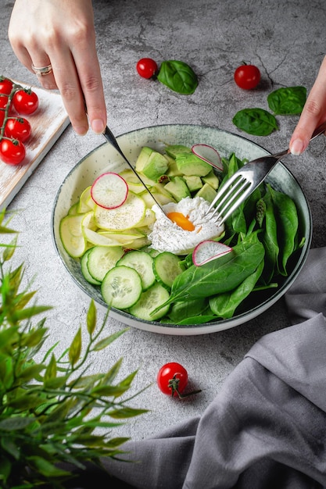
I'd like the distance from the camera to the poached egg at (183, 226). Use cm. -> 75.3 cm or so.
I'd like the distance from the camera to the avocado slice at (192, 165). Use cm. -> 77.8 cm or so.
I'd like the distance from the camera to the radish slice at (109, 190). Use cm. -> 76.1 cm or so.
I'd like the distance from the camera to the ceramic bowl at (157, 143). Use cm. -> 82.2 cm or so.
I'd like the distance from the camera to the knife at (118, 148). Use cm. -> 75.5 cm or so.
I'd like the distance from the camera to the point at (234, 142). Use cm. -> 80.7 cm or so.
